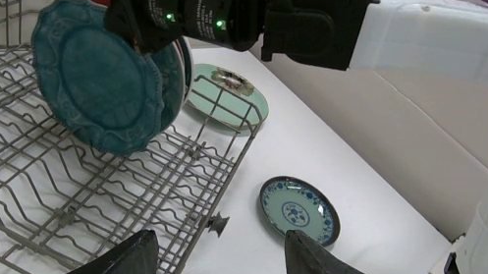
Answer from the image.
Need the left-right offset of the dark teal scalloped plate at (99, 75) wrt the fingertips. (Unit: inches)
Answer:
left: 7 inches
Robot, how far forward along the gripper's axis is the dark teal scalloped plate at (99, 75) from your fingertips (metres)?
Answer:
~0.35 metres
